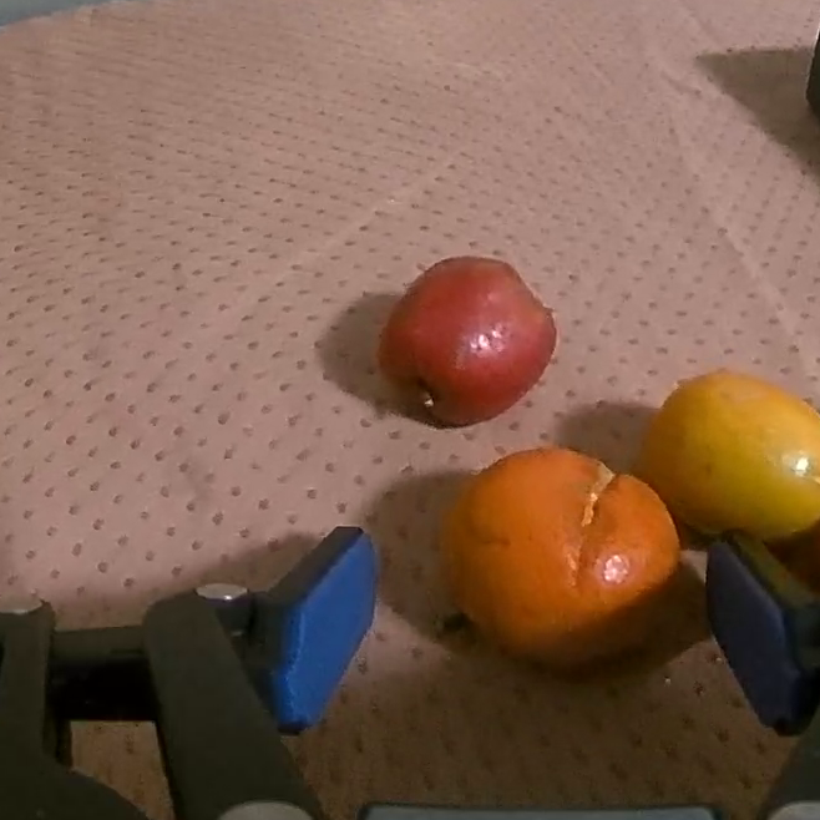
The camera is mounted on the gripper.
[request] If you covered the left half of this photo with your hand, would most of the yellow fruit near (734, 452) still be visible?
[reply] yes
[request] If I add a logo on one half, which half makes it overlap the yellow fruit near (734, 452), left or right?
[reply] right
